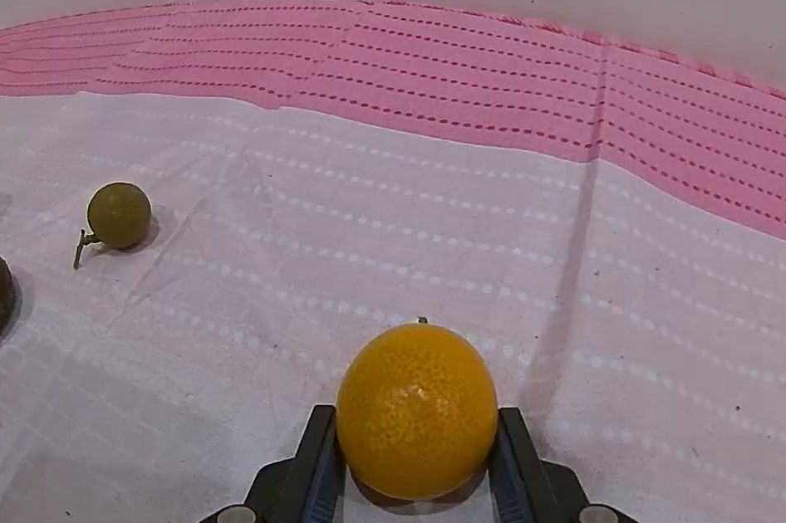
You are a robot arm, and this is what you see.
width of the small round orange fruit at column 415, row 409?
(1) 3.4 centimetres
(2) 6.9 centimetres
1
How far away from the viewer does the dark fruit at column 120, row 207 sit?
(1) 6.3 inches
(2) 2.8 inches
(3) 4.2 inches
1
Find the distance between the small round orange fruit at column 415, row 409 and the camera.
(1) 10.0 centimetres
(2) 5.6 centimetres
1
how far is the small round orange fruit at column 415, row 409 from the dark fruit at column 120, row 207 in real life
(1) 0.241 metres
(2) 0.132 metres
2
